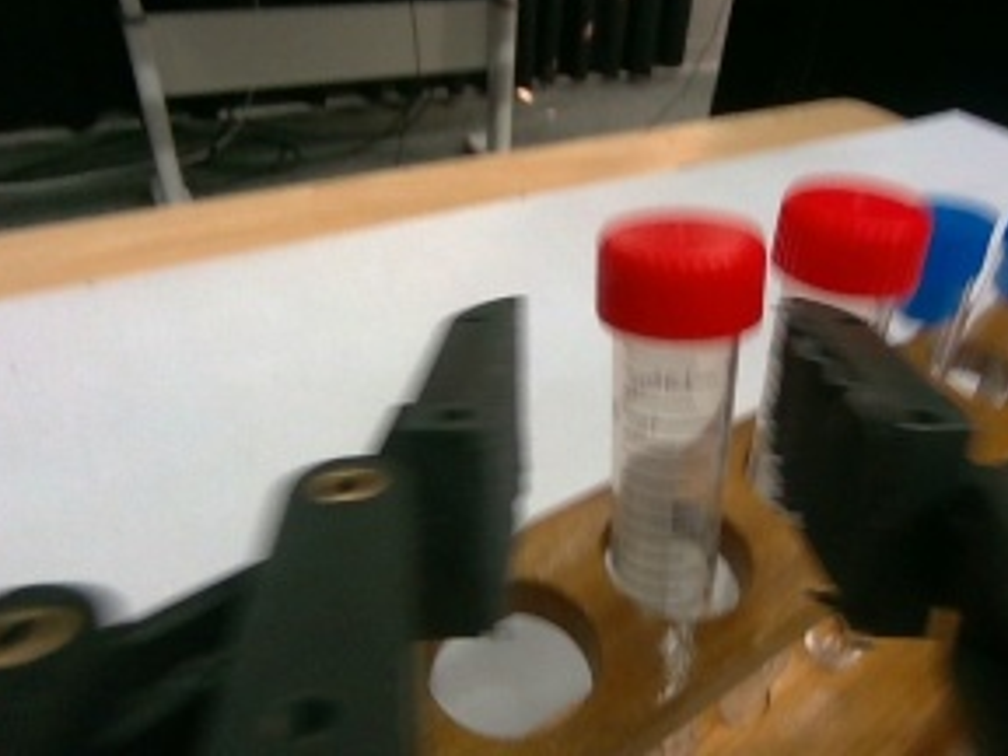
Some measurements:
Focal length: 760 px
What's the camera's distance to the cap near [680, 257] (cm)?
8.7 centimeters.
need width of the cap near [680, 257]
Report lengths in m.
0.019 meters.
